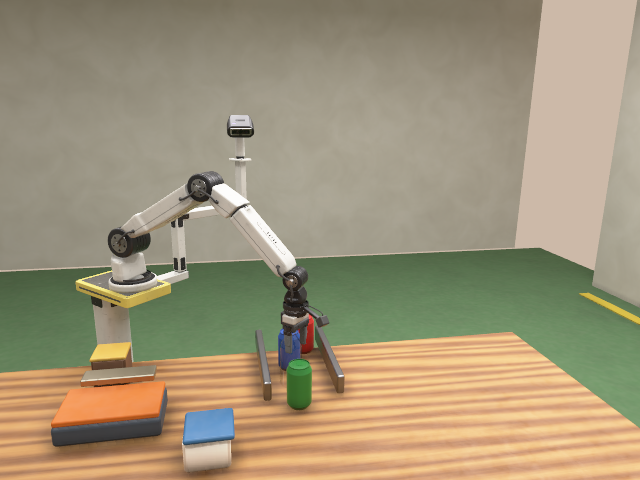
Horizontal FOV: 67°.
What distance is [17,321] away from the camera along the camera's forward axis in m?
3.65

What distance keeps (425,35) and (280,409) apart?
470.5cm

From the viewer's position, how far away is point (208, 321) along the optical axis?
368.3 centimetres

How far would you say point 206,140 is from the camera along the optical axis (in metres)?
4.88

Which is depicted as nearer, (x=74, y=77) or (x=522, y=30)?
(x=74, y=77)

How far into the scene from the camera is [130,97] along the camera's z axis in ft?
15.25

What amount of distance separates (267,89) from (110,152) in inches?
64.98

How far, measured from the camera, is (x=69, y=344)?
3.29 metres

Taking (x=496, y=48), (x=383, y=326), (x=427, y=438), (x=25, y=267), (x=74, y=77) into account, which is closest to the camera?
(x=427, y=438)

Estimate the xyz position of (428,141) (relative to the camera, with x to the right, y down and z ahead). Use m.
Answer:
(1.184, -1.075, 5.324)

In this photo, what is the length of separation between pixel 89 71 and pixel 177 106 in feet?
2.71

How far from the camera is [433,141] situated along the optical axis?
210.05 inches

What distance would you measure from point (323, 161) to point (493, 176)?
1994 millimetres

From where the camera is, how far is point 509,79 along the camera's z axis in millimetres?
5326

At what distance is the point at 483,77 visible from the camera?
5.26 meters

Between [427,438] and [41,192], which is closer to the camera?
[427,438]

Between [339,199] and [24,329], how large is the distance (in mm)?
3134

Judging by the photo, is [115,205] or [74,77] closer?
[74,77]

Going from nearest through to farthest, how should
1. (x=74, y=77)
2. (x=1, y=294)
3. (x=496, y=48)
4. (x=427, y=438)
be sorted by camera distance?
(x=427, y=438) → (x=1, y=294) → (x=74, y=77) → (x=496, y=48)

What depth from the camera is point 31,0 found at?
4.30m

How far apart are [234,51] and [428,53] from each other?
199.7 centimetres

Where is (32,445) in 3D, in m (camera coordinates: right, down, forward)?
(-0.660, 0.472, 1.120)

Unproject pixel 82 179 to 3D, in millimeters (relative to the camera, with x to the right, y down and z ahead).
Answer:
(-2312, -589, 4747)
